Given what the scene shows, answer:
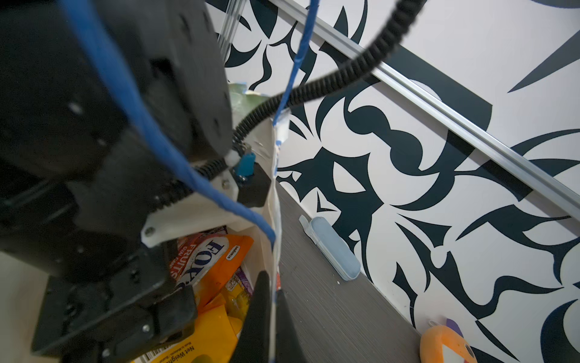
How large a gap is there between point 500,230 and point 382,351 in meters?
0.353

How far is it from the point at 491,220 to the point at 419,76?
334 millimetres

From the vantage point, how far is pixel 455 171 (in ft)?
1.516

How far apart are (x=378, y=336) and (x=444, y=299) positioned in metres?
0.218

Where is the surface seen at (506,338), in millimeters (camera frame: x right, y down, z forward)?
(528, 335, 470)

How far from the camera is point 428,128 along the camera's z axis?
47.3cm

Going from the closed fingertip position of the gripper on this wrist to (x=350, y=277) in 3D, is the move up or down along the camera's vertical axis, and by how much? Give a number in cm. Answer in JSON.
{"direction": "down", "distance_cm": 16.8}

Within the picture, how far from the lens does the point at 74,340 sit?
0.100m

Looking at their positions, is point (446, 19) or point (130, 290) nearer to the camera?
point (130, 290)

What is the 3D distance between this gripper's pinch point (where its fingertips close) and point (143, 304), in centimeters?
7.6

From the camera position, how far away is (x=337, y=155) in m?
0.607

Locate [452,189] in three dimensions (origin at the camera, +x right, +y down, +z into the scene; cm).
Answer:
(40.4, 1.4, 47.1)

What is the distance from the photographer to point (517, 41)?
36.7 centimetres

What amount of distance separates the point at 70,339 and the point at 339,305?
472 millimetres

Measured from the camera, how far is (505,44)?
0.375m

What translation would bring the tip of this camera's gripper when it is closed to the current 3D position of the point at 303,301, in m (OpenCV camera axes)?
(0.050, 0.179, 0.327)

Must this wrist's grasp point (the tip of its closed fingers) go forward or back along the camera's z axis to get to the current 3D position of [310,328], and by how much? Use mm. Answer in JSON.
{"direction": "forward", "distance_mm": 295}

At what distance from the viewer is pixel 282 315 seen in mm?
75

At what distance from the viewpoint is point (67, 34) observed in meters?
0.043

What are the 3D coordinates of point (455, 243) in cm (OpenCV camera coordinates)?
(42.6, 13.5, 48.8)

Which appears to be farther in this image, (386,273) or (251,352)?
(386,273)

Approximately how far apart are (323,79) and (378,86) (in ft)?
1.690

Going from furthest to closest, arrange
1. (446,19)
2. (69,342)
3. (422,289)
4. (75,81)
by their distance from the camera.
(422,289) → (446,19) → (69,342) → (75,81)

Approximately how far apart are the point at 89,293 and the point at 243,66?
29.88 inches

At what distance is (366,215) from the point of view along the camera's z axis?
592mm

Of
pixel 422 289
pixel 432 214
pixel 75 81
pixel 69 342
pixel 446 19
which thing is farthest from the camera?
pixel 422 289

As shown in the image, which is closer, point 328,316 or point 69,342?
point 69,342
